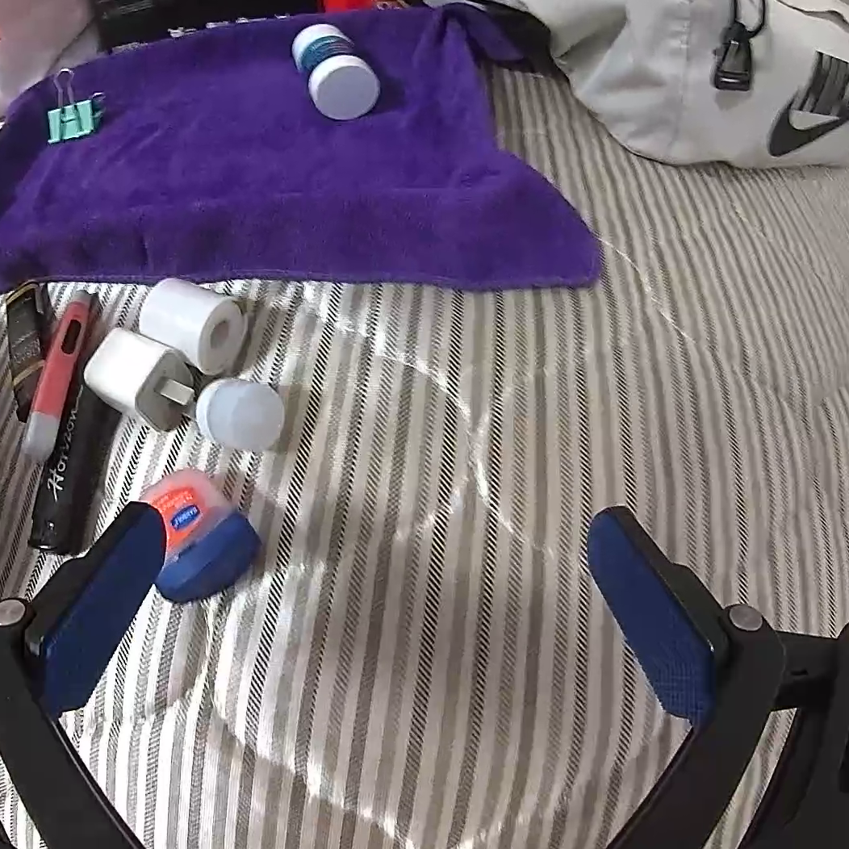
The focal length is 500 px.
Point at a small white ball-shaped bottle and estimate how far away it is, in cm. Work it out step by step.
Position in the image: (242, 413)
Endpoints: (196, 407), (285, 423)
Apparent span = √((285 − 196)² + (423 − 407)²) = 90 px
Real span ≈ 2.9 cm
Depth = focal length × real span / apparent span = 500 × 2.9 / 90 = 16.1 cm
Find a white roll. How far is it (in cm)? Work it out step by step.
Position in the image: (193, 325)
Endpoints: (180, 353), (208, 289)
Apparent span = √((208 − 180)² + (353 − 289)²) = 70 px
Real span ≈ 2.4 cm
Depth = focal length × real span / apparent span = 500 × 2.4 / 70 = 17.1 cm
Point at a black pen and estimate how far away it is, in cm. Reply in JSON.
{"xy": [68, 462], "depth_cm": 15.4}
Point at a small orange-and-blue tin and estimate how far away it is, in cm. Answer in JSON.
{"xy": [197, 534], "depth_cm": 13.1}
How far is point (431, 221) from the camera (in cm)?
17.2
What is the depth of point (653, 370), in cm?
17.0
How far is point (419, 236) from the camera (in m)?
0.177
